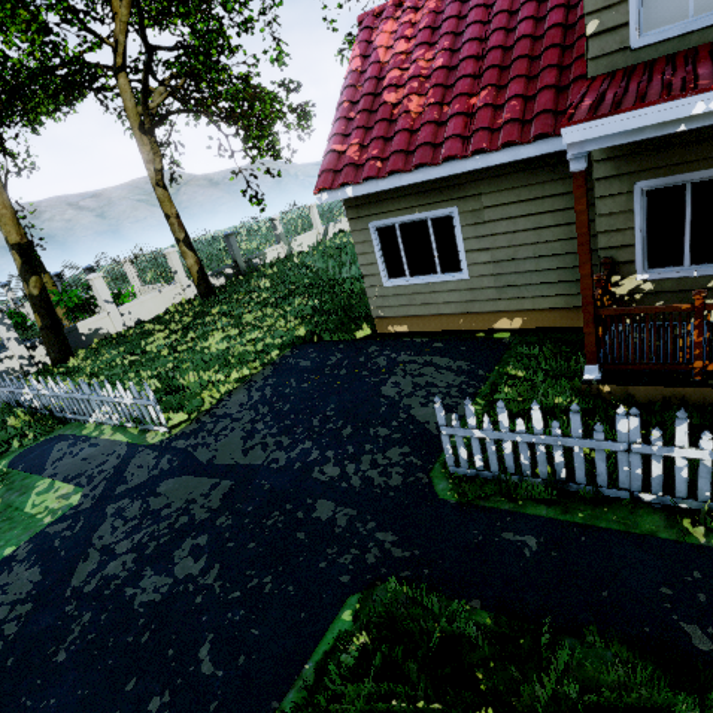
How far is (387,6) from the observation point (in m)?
10.8

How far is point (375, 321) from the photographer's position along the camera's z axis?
11.2m

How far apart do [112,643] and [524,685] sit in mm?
4095

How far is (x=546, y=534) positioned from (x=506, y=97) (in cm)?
686

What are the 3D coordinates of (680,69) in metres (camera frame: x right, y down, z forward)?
(3.51, -3.09, 5.08)

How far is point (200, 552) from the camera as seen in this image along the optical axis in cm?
582

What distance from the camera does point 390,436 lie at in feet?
22.9

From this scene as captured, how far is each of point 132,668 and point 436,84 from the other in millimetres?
9748

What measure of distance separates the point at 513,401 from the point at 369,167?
518 cm

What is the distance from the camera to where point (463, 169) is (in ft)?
26.6

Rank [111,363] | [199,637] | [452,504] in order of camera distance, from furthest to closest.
1. [111,363]
2. [452,504]
3. [199,637]

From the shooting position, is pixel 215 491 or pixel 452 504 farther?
pixel 215 491

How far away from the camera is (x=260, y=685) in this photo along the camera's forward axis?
4046 millimetres

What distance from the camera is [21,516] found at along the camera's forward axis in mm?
7876

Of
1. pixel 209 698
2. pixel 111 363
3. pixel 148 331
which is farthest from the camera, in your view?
pixel 148 331

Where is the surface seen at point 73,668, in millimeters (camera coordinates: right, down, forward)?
(-2808, 3128, 4811)

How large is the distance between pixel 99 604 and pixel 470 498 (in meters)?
4.41

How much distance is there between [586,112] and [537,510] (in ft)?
14.0

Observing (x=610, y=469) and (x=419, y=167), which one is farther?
(x=419, y=167)

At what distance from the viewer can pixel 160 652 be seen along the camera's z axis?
15.3 ft

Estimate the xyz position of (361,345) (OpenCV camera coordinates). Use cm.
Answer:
(15, -23, 1060)

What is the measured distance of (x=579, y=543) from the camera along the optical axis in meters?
4.41

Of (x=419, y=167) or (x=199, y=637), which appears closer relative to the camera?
(x=199, y=637)
